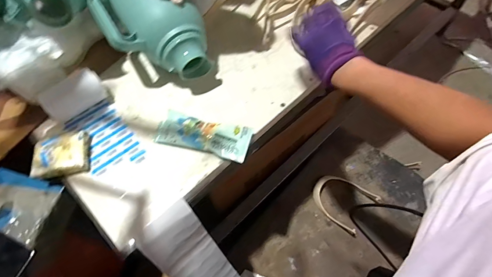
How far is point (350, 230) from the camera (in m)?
0.973
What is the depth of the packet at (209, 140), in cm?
57.2
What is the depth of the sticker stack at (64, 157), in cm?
56.6
